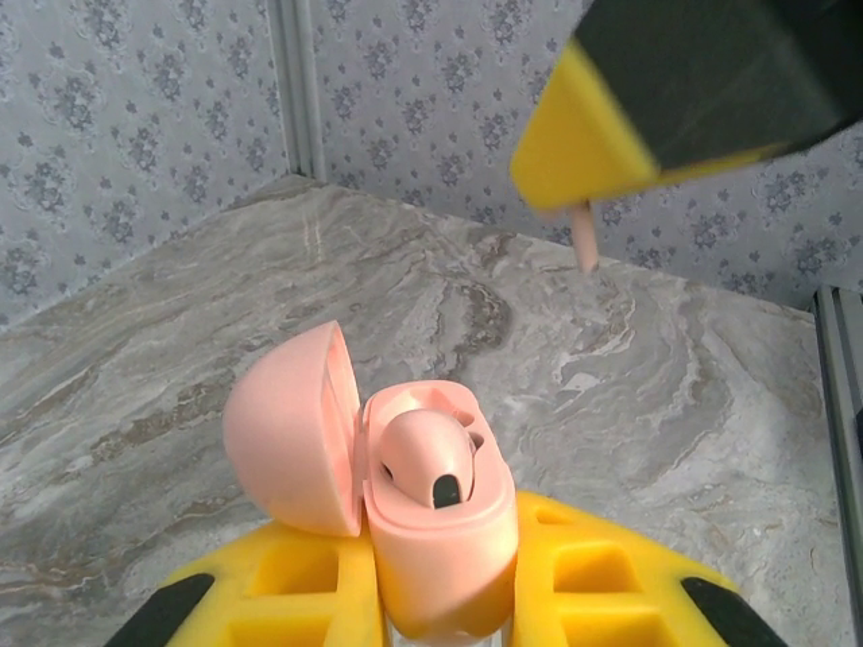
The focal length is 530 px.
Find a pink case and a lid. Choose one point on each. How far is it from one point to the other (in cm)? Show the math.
Pink case: at (304, 452), depth ≈ 6.1 cm
Lid: at (291, 411), depth ≈ 6.4 cm
Offset in the image plane ≈ 0.5 cm
Depth offset = 6.4 − 6.1 = 0.3 cm
Distance = √(offset in the image plane² + depth offset²) = √(0.5² + 0.3²) = 0.6 cm
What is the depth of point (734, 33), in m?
0.10
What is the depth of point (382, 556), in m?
0.07
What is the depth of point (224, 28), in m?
0.65
